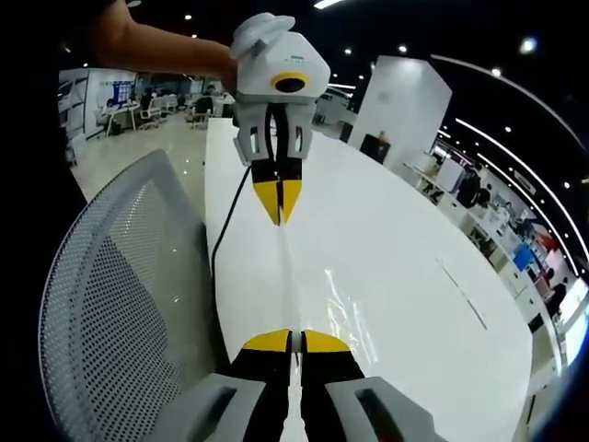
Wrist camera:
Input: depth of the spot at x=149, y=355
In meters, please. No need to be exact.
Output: 0.11 meters.
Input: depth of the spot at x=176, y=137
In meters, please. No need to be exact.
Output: 3.13 meters.
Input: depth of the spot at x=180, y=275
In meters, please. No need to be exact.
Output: 0.23 meters.
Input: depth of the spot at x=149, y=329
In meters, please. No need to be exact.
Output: 0.13 meters.
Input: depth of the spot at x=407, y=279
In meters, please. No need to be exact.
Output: 0.37 meters.
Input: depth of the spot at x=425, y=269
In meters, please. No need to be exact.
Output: 0.42 meters.
